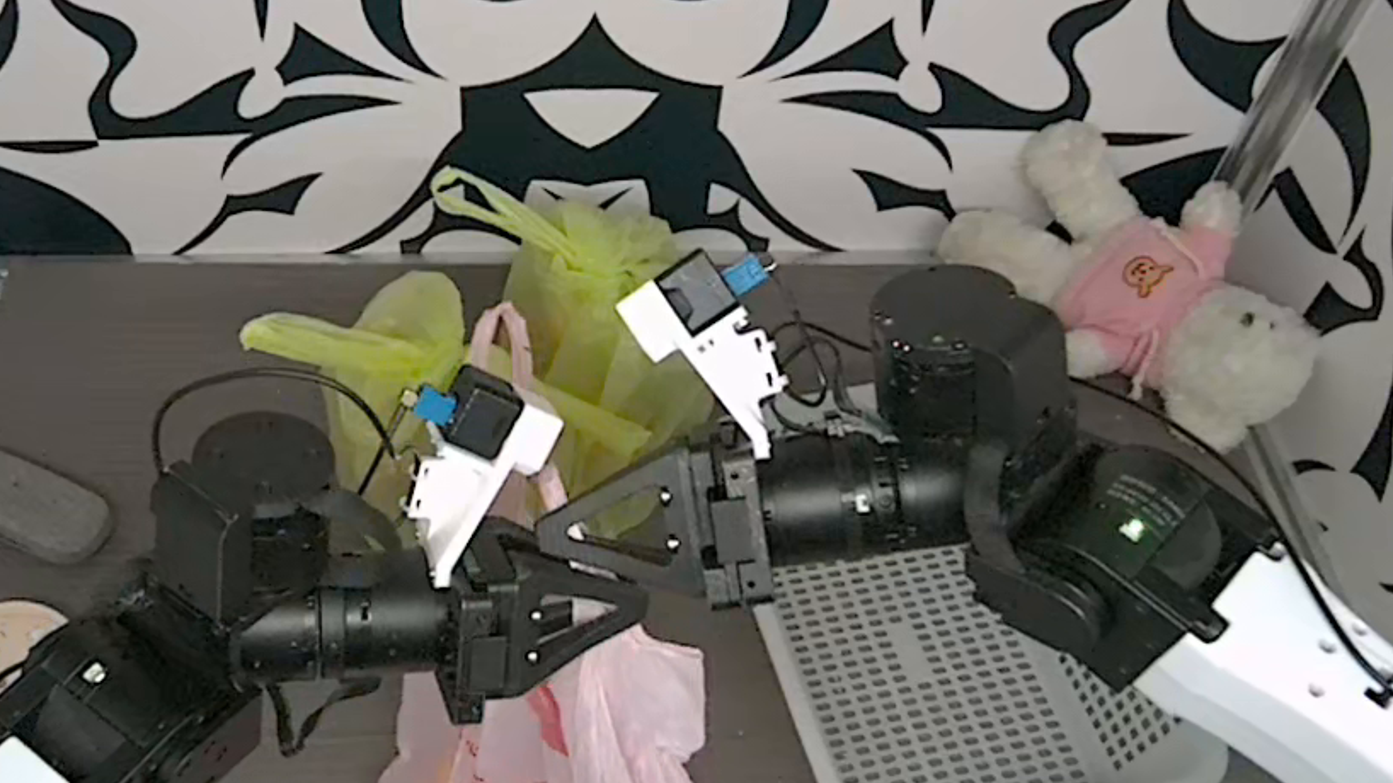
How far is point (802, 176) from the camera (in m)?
1.21
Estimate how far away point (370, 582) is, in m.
0.56
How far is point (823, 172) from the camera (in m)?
1.21
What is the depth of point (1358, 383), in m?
1.04
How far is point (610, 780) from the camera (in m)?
0.63
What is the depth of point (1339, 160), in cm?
106.8
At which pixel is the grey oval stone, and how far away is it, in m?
(55, 518), 1.008 m
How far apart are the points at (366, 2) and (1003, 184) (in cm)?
60.5
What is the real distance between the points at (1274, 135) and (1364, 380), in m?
0.24
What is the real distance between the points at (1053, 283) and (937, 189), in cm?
14.5
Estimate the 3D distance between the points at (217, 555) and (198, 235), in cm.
81.1
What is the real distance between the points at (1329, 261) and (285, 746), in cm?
96.4
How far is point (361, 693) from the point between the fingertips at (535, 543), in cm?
11.6
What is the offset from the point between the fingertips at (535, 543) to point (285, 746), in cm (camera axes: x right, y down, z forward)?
-11.3, 9.2, 0.2
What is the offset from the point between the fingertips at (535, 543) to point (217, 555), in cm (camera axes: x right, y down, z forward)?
-12.0, -0.6, -9.2
